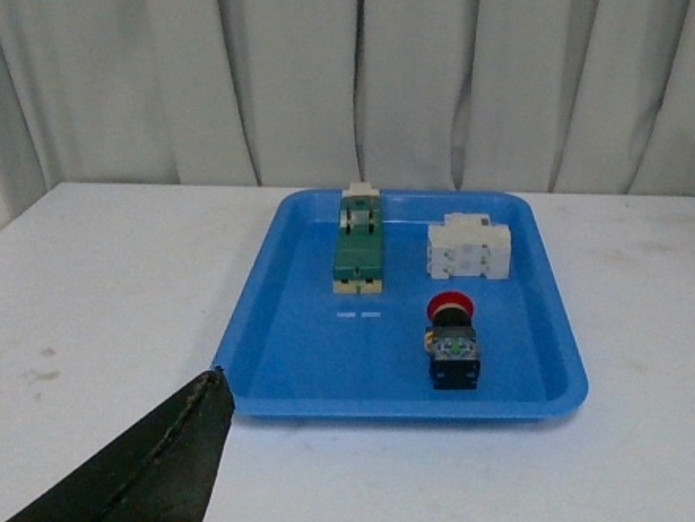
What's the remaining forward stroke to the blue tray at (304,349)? I'd say 31.5 cm.
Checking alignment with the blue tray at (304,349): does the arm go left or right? Easy: left.
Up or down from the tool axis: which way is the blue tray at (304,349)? Shift down.
